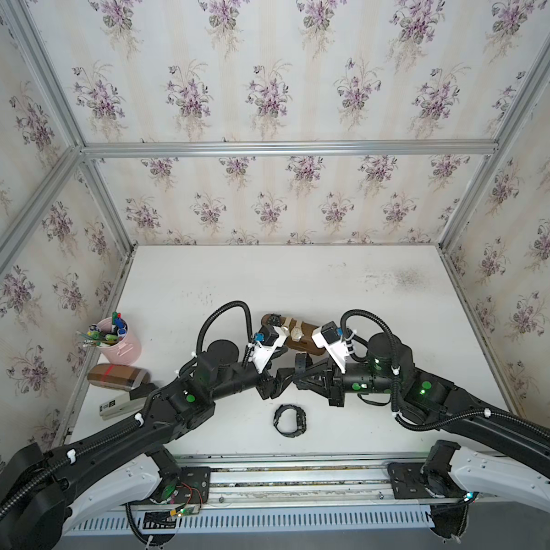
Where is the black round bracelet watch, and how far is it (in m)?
(301, 426), 0.783 m
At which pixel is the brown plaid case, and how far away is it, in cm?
(116, 376), 86.6 cm
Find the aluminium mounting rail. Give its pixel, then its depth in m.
(347, 480), 0.757 m
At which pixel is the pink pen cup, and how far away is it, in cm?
(112, 335), 84.1 cm
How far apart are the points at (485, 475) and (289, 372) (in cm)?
37.8
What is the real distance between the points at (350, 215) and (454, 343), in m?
0.527
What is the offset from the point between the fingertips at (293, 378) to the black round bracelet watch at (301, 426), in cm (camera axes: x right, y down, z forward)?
2.4, 14.6, 11.0
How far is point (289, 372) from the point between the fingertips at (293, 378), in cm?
1.5
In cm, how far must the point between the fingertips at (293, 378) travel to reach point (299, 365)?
3.2
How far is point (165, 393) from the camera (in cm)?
57.3
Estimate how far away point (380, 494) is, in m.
0.731
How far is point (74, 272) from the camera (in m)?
0.949
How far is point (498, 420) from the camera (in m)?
0.491
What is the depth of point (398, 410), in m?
0.564
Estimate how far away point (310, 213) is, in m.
1.165
